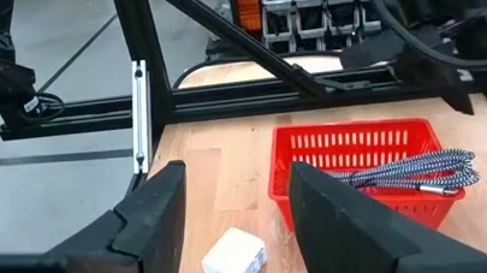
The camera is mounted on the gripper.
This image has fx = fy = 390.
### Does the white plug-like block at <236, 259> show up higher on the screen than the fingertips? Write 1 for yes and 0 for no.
0

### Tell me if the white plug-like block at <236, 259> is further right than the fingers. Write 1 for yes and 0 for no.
1

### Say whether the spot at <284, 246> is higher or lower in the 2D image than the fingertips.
lower

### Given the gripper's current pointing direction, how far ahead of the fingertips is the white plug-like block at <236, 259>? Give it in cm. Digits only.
16.7

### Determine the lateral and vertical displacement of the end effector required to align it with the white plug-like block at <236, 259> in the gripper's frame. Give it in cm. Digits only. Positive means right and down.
2.1, 17.6

